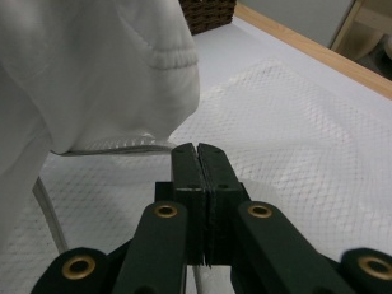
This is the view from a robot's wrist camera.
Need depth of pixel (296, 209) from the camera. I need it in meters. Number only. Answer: 0.221
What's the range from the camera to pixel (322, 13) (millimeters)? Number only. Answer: 1337
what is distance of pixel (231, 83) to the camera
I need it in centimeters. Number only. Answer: 32.5
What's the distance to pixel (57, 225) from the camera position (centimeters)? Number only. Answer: 18.4
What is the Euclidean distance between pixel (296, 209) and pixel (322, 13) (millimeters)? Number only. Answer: 1397
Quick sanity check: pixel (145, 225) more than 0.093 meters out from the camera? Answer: No
